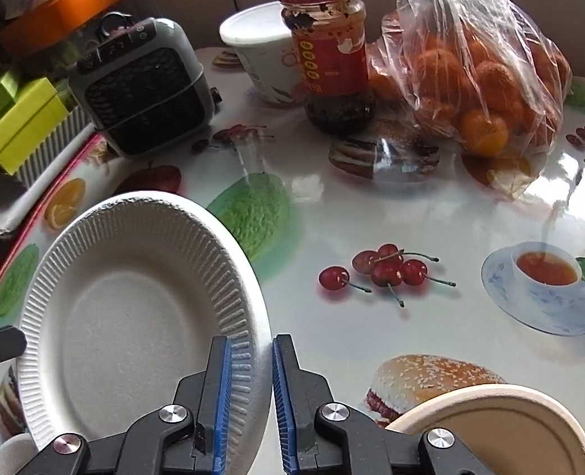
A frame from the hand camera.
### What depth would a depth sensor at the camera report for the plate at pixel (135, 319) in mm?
156

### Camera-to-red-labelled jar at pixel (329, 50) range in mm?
233

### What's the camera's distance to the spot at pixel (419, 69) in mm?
254

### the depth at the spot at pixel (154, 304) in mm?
156

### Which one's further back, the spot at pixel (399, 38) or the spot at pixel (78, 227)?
spot at pixel (399, 38)

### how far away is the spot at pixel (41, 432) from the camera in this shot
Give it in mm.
131

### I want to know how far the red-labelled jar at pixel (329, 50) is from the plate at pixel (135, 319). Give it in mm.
225

